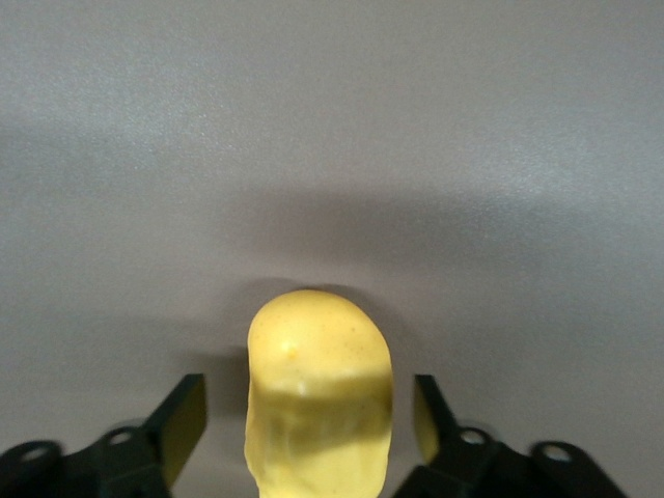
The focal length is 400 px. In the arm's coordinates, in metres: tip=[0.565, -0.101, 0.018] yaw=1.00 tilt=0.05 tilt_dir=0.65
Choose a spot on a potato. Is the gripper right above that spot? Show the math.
Potato: at (319, 399)
Where the gripper would land: (309, 405)
Error right in the picture ~ 0.004 m
Error up in the picture ~ 0.019 m
Picture right, in the arm's axes = (cos(yaw), sin(yaw)) = (cos(1.00), sin(1.00)) = (0.540, 0.841)
Picture up, in the arm's axes = (-sin(yaw), cos(yaw)) = (-0.841, 0.540)
Move = error right * picture right + error up * picture up = 0.004 * (0.540, 0.841) + 0.019 * (-0.841, 0.540) = (-0.014, 0.014) m
Goal = tip + move = (0.565, -0.101) + (-0.014, 0.014) = (0.551, -0.087) m
Length of the move = sqrt((-0.014)**2 + 0.014**2) = 0.01980 m
Lined up (within 0.02 m)? 0.01980 < 0.02, so yes
